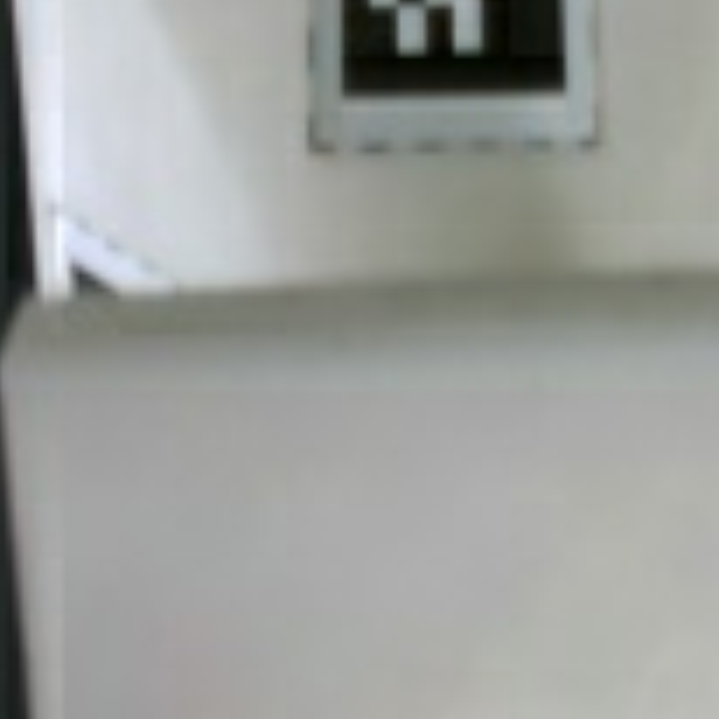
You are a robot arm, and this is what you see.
Question: Say which is nearer to the lens: pixel column 352, row 624 or pixel column 296, row 115.
A: pixel column 296, row 115 B: pixel column 352, row 624
Answer: B

Question: distance from camera to pixel column 143, row 66?
A: 7.2 centimetres B: 11.0 centimetres
Answer: B

Question: Compute the depth of pixel column 94, row 136 in camera coordinates.
A: 34.1 centimetres B: 11.3 centimetres C: 16.3 centimetres D: 23.6 centimetres
Answer: B

Question: what is distance of pixel column 10, row 59 to the camera
A: 2.2 centimetres B: 3.8 centimetres C: 12.1 centimetres D: 6.8 centimetres
Answer: C

Question: Please compute the straight-line distance between pixel column 94, row 136 and pixel column 143, row 66.
Answer: 0.7 centimetres

Question: Give me the depth of pixel column 324, row 652.
A: 8.3 centimetres B: 30.4 centimetres C: 15.9 centimetres
Answer: A

Question: depth of pixel column 457, row 499
A: 8.0 centimetres B: 3.6 centimetres C: 2.4 centimetres D: 5.4 centimetres
Answer: A

